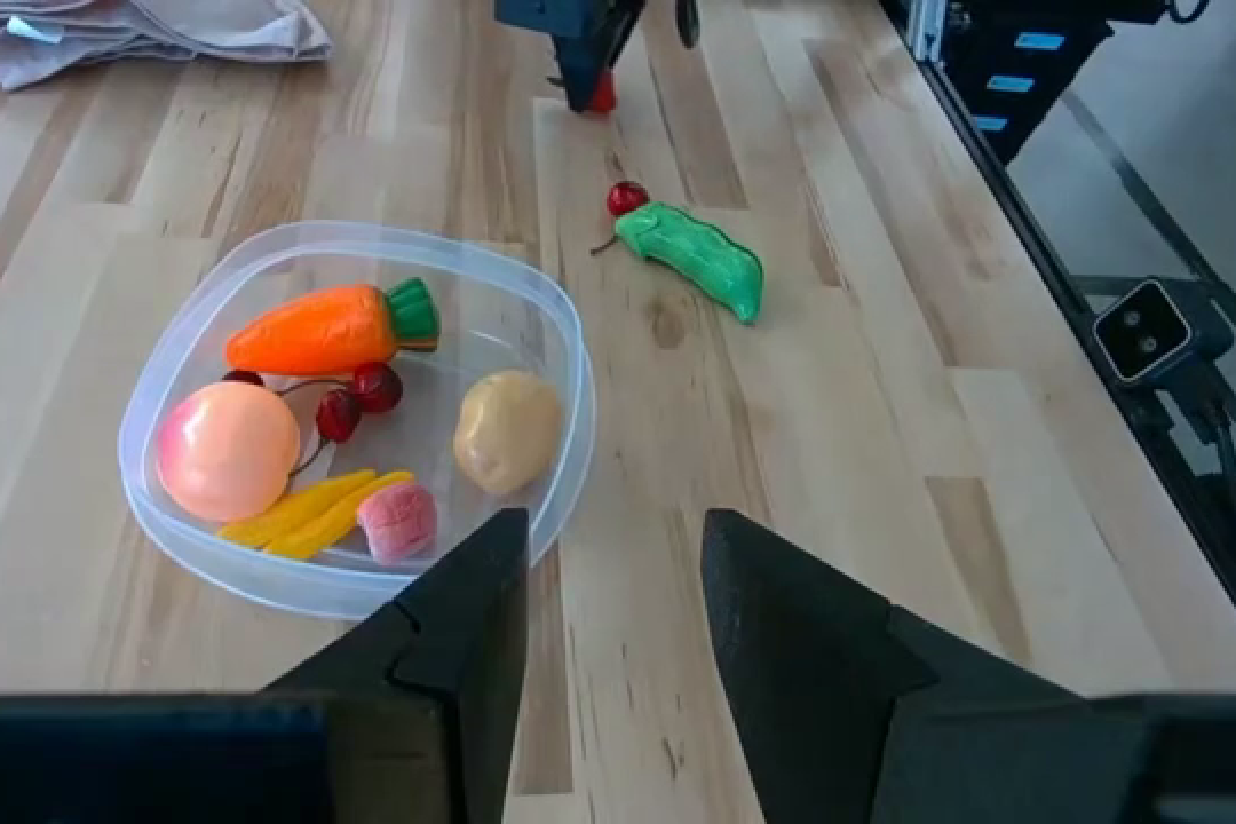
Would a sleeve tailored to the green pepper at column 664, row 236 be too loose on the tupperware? No.
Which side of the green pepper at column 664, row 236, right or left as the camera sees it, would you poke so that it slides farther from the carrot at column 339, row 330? Left.
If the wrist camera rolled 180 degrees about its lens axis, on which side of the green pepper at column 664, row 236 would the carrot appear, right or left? Right.
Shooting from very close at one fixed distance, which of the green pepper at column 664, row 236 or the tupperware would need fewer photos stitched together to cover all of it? The green pepper.
